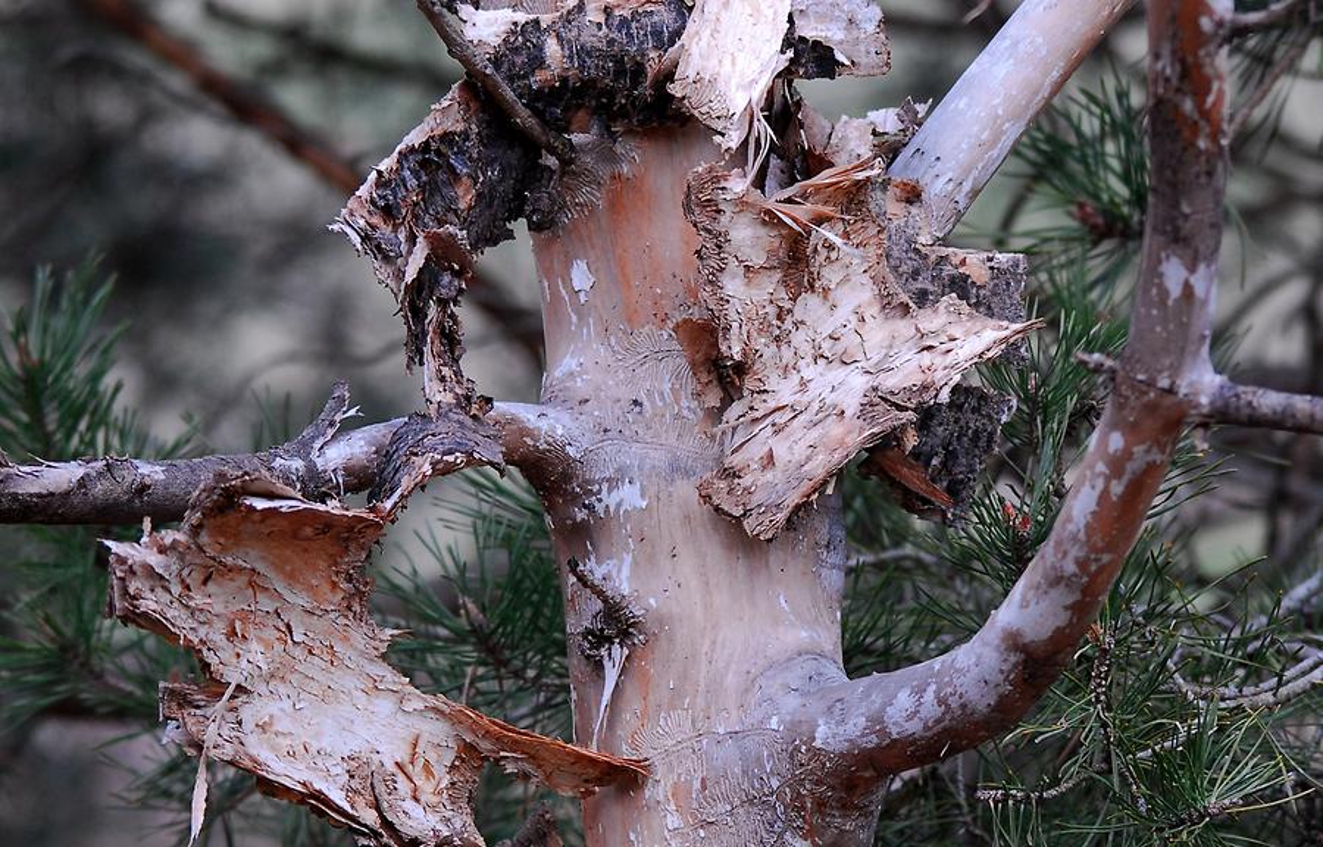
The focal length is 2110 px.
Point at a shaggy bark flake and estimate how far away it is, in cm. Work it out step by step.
Position in the image: (826, 328)
Edge pixels: (773, 534), (862, 163)
Apparent size = sqrt((862 - 773)^2 + (534 - 163)^2) = 382 px
Physical size ≈ 16.5 cm
Depth = focal length * physical size / apparent size = 2110 * 16.5 / 382 = 91.1 cm
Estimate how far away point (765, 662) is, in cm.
90.0
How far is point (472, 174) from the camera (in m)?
0.94
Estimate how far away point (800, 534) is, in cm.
93.4
